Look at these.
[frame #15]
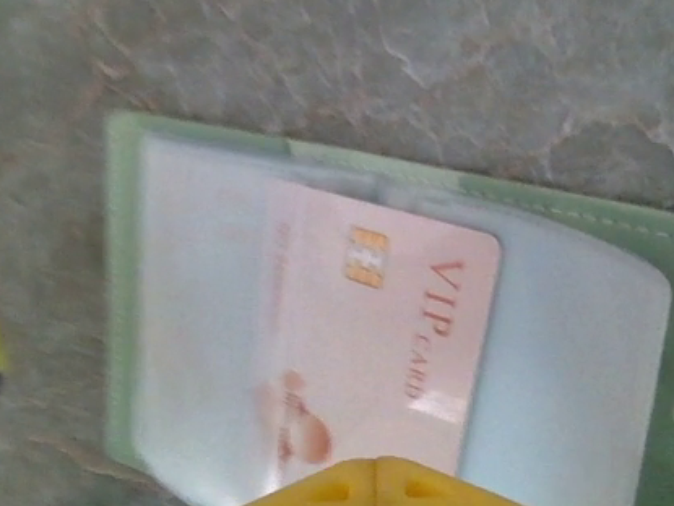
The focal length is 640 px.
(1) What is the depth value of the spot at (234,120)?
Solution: 15.9 cm
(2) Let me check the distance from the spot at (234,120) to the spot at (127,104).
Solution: 4.1 cm
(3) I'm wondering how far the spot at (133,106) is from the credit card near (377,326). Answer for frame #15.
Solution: 9.9 cm
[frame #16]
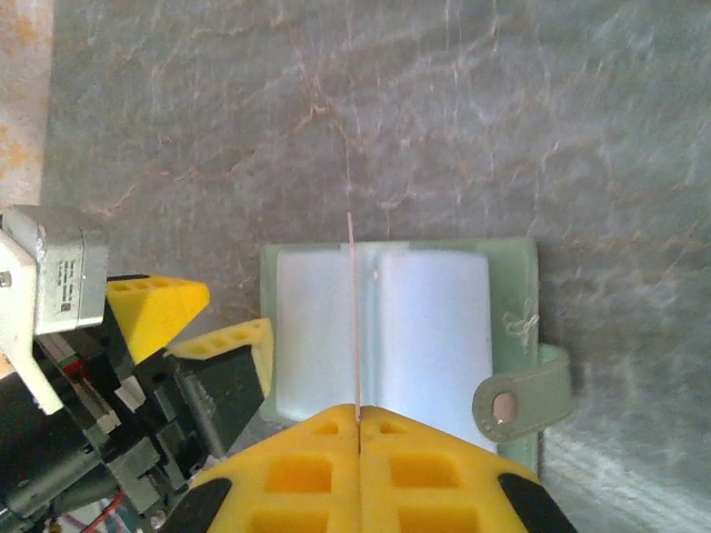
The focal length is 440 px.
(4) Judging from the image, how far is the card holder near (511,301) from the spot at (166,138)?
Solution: 29.7 cm
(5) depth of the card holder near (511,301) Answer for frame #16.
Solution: 17.7 cm
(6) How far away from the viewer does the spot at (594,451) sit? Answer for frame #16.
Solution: 16.0 cm
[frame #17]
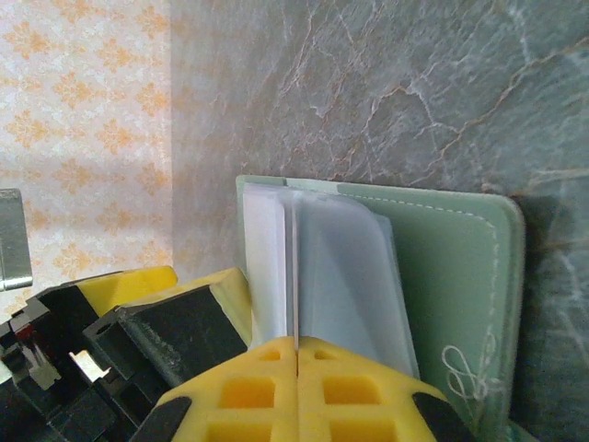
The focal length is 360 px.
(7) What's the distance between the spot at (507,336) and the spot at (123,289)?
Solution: 23.8 cm
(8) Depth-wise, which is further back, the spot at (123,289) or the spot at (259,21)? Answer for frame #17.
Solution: the spot at (123,289)
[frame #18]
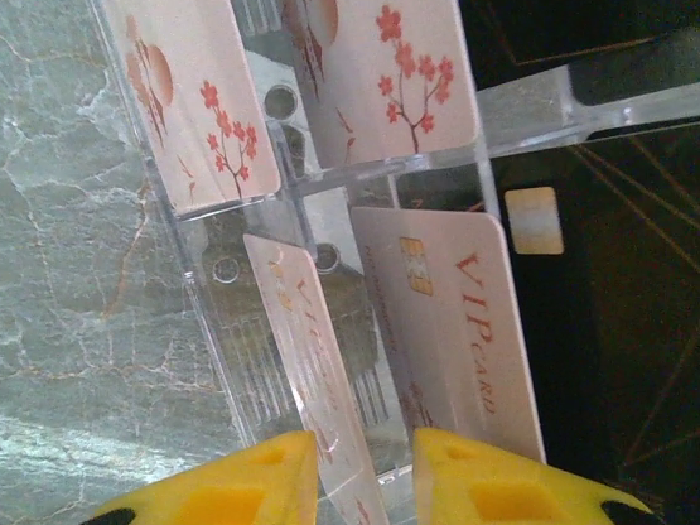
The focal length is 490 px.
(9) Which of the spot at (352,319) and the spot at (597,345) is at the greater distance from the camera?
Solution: the spot at (352,319)
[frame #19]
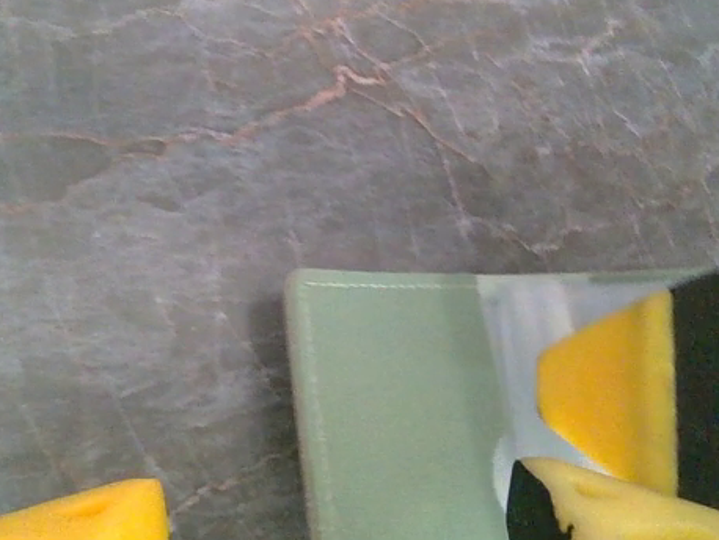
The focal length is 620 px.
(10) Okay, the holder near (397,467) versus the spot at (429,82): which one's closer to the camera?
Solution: the holder near (397,467)
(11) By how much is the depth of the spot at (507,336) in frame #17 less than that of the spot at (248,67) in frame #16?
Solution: 21.6 cm
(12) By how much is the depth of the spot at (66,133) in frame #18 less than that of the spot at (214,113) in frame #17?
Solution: 17.4 cm
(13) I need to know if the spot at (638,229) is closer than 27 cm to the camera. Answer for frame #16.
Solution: yes
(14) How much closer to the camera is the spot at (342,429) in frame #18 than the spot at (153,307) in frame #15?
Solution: 6.6 cm
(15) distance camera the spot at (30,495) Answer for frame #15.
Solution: 24.9 cm
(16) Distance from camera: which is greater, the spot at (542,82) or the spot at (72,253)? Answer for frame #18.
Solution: the spot at (72,253)
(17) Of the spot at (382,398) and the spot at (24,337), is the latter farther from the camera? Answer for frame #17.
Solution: yes
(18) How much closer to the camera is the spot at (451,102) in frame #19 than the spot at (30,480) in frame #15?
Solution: 6.3 cm
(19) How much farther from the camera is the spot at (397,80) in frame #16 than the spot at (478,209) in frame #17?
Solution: 14.3 cm
